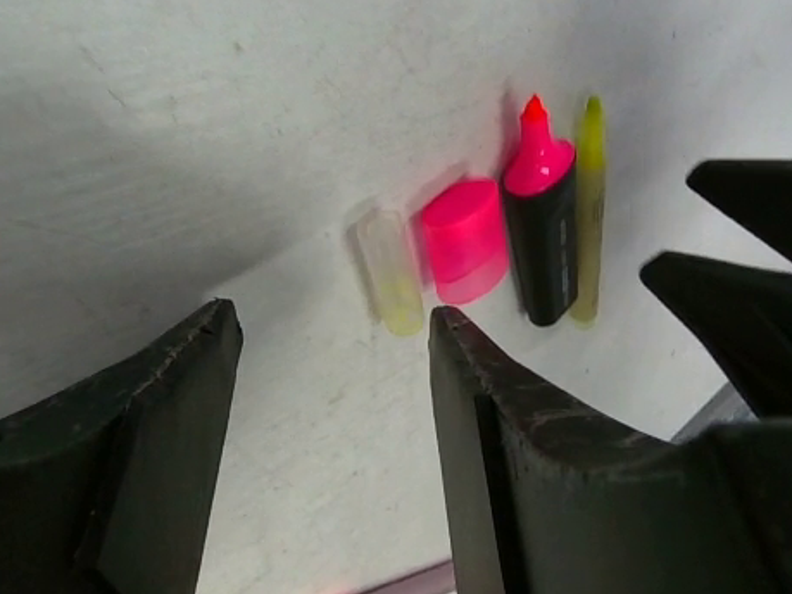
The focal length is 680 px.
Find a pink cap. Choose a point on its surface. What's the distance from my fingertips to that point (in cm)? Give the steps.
Where the fingertips would meet: at (330, 321), depth ≈ 14.9 cm
Pink cap: at (461, 220), depth ≈ 18.8 cm
Ahead = object depth - fingertip depth = 18.8 - 14.9 = 3.9 cm
Right of the fingertips ≈ 3.5 cm
Down from the fingertips ≈ -2.4 cm
Straight-line distance = sqrt(ahead^2 + right^2 + down^2) = sqrt(3.9^2 + 3.5^2 + (-2.4)^2) = 5.8 cm
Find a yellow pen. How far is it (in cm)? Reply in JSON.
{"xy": [592, 130], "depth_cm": 22.9}
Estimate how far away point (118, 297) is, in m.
0.139
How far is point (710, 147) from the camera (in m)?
0.322
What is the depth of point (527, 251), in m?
0.227
